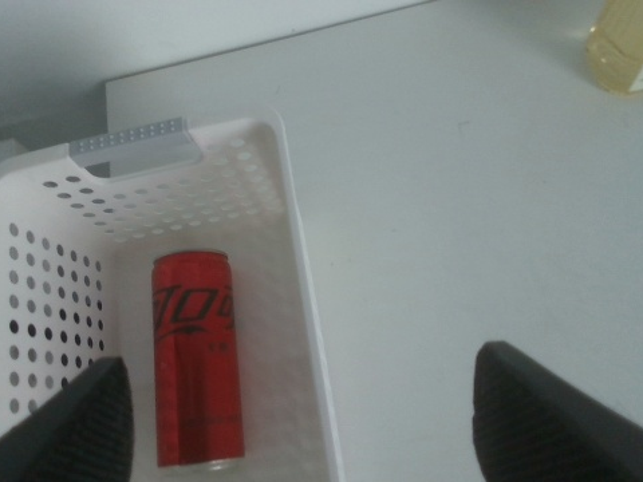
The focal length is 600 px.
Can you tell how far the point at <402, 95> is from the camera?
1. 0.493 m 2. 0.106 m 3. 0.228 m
1
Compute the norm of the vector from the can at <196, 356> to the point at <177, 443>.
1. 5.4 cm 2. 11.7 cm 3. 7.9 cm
1
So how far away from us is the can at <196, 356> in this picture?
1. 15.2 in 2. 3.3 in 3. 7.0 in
1
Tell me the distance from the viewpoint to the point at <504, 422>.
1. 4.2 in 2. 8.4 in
1
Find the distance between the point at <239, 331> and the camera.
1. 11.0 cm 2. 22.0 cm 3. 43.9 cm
3
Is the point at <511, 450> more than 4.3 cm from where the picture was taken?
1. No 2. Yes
2
